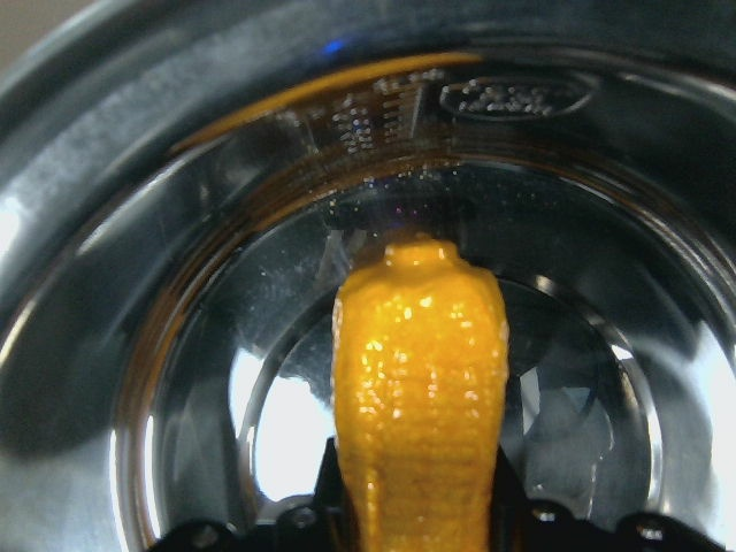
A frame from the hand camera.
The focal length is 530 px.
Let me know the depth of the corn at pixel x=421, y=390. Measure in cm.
~12.3 centimetres
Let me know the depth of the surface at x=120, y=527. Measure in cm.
~14.8 centimetres
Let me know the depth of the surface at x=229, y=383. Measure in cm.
~16.9 centimetres
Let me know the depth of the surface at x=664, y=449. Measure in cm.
~17.4 centimetres
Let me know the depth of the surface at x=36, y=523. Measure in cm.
~12.2 centimetres
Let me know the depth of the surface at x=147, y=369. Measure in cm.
~15.1 centimetres
